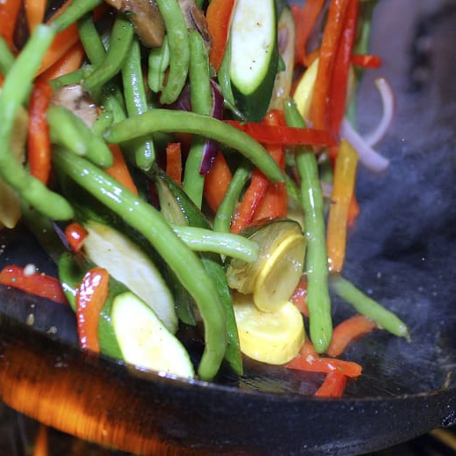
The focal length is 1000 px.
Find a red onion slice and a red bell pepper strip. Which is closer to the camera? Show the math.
Red onion slice: at (385, 111), depth ≈ 48.8 cm
Red bell pepper strip: at (285, 134), depth ≈ 38.9 cm
Comparison: 38.9 < 48.8
Closer: red bell pepper strip
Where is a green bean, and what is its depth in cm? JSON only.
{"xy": [312, 239], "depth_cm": 40.6}
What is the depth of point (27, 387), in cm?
32.8
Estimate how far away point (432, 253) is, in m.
0.468
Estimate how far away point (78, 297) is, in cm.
33.1
